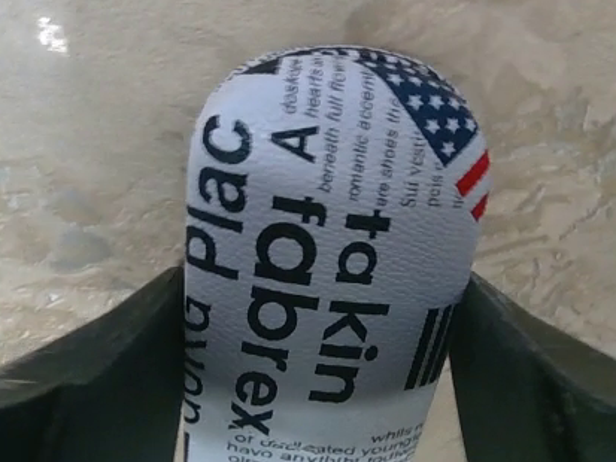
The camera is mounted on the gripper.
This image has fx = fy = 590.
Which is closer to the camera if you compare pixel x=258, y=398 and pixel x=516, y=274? Pixel x=258, y=398.
